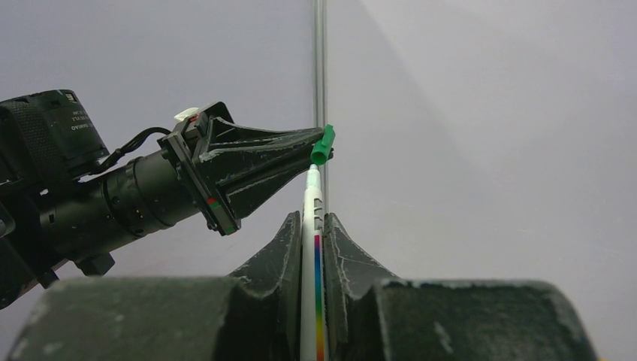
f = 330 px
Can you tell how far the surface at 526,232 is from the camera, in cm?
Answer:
63 cm
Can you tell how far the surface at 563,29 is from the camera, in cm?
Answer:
54 cm
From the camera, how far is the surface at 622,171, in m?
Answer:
0.52 m
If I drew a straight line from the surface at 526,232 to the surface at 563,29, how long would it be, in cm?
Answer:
37 cm
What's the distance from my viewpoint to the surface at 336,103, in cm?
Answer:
90 cm
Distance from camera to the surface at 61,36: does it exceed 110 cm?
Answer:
nope
